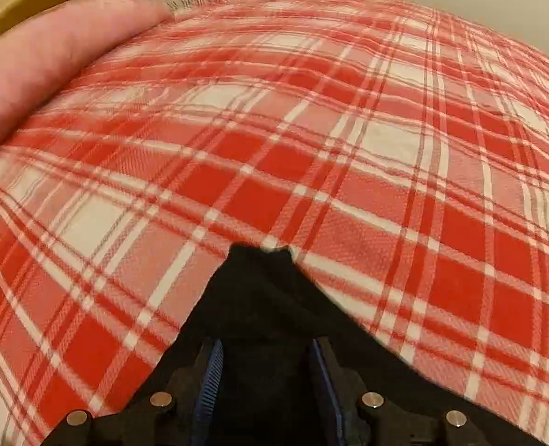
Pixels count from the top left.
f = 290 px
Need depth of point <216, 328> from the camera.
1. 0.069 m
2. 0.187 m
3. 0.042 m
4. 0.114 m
4
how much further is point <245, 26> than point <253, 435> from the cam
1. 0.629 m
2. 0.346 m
2
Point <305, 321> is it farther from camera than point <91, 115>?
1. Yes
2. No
2
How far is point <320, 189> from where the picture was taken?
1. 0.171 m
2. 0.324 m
1
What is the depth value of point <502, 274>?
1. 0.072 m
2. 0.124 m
2
